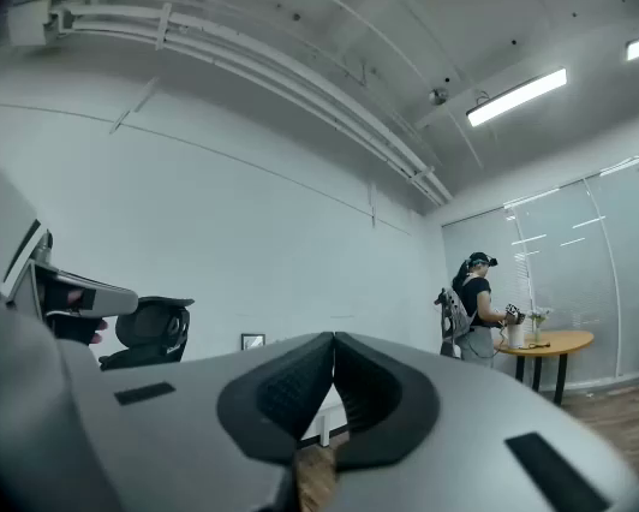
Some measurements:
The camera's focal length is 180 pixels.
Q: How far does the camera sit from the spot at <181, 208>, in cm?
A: 99.4 cm
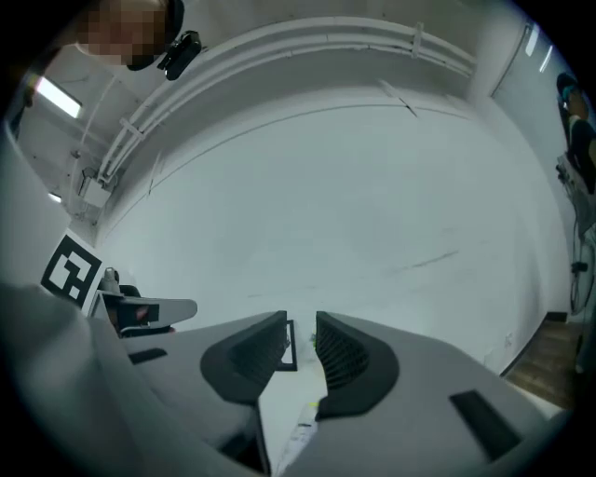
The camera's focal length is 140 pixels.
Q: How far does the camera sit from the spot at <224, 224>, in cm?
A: 70.2 cm
